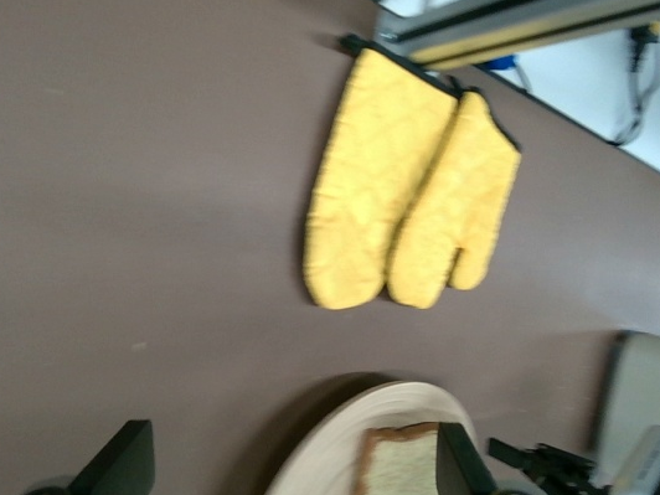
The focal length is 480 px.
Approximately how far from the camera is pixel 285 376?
42.9 cm

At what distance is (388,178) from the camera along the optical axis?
45.6cm

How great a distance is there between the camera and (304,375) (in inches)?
17.40

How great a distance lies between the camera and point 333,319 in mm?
455

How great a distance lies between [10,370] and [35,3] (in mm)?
225

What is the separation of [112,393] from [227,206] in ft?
0.530

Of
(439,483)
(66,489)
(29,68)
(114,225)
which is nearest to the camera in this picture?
(66,489)

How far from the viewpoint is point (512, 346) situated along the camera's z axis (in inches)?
25.99

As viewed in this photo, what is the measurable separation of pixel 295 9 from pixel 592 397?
2.655ft

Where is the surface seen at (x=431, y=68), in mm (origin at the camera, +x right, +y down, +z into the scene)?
(96, -170, 465)

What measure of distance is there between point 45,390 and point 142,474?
218 mm

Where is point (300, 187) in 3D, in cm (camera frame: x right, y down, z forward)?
(-2.5, -5.1, 41.7)

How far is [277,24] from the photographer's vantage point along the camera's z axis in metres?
0.385

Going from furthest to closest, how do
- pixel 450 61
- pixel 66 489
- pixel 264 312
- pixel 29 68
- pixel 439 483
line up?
1. pixel 450 61
2. pixel 264 312
3. pixel 29 68
4. pixel 439 483
5. pixel 66 489

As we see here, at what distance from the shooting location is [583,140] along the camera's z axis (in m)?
0.712

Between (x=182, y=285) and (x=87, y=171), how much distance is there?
104mm

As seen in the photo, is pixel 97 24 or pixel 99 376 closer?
pixel 97 24

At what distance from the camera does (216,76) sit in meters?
0.360

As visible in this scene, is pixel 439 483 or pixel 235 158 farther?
pixel 235 158

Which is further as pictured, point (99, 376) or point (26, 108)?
point (99, 376)

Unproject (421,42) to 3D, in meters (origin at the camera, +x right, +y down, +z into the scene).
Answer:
(0.081, -0.182, 0.435)

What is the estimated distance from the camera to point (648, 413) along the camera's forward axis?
73.5 cm

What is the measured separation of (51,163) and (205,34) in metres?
0.142
